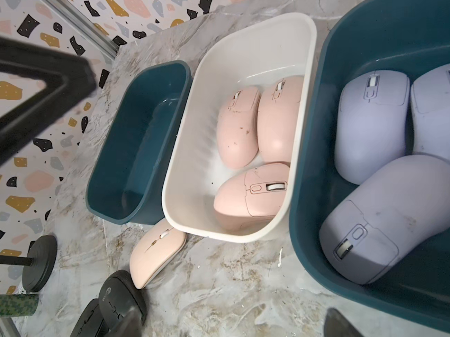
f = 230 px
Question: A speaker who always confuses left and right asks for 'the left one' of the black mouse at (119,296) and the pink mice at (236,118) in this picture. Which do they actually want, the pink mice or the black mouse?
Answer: the pink mice

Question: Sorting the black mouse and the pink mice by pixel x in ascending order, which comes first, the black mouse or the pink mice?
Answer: the black mouse

